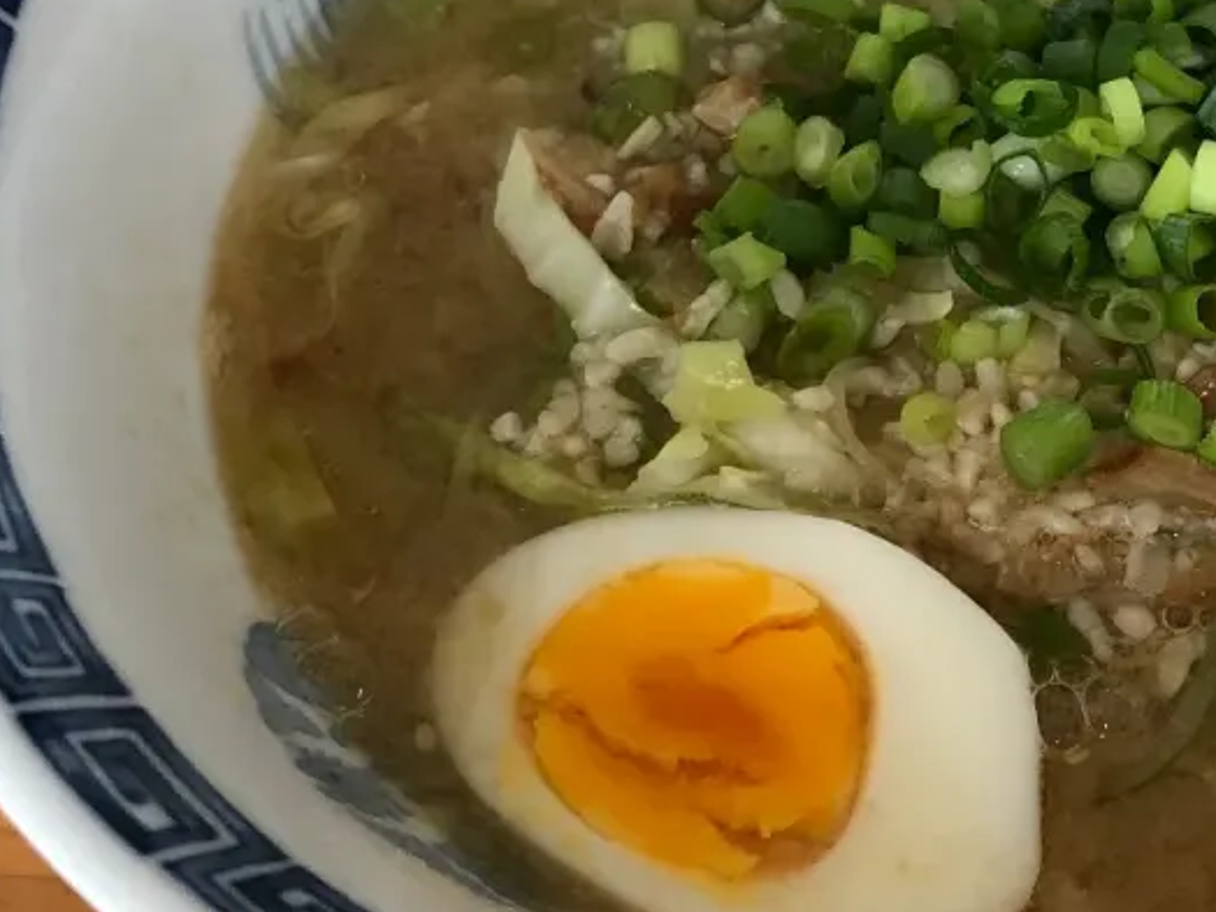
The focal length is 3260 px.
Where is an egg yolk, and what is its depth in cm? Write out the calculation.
Position in the image: (699, 718)
Edges: (527, 662), (859, 769)
Span in pixels = √((859 - 527)² + (769 - 662)²) = 349 px
Real span ≈ 3.2 cm
Distance from the camera = focal length · real span / span in pixels = 3260 · 3.2 / 349 = 29.9 cm
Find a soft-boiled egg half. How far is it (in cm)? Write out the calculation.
Position in the image: (753, 732)
Edges: (444, 620), (1038, 845)
Span in pixels = √((1038 - 444)² + (845 - 620)²) = 635 px
Real span ≈ 5.9 cm
Distance from the camera = focal length · real span / span in pixels = 3260 · 5.9 / 635 = 30.3 cm
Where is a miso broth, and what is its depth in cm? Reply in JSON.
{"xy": [1089, 316], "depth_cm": 33.4}
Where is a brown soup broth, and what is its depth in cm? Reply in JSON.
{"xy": [1124, 843], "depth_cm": 30.7}
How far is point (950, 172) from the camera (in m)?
0.335
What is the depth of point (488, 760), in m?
0.298
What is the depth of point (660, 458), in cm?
32.0
